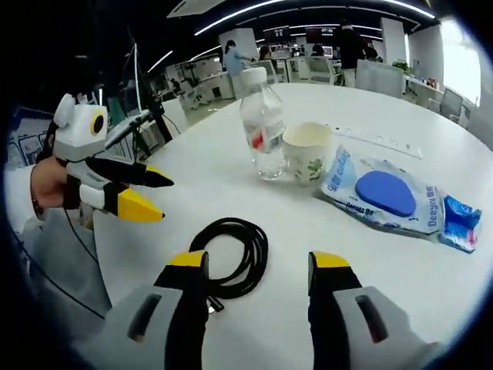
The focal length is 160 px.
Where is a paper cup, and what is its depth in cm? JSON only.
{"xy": [306, 140], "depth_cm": 20.6}
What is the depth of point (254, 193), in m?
0.259
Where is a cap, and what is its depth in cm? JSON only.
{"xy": [254, 76], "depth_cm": 17.0}
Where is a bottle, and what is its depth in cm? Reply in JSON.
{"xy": [260, 108], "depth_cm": 19.1}
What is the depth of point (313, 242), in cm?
17.8
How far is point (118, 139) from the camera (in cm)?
35.9
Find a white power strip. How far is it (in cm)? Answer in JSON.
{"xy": [386, 140], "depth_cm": 28.9}
